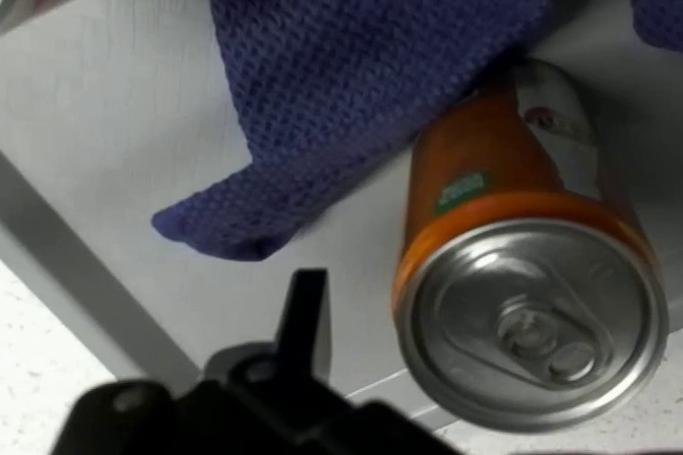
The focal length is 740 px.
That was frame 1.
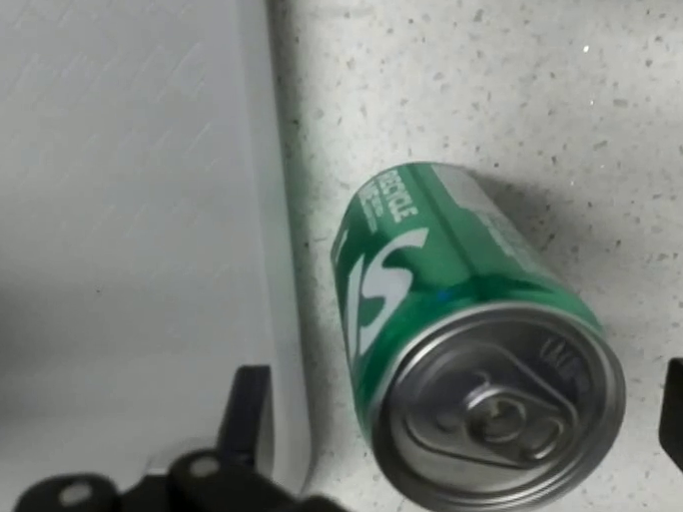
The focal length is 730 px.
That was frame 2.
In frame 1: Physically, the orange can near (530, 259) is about 8.2 cm in length.
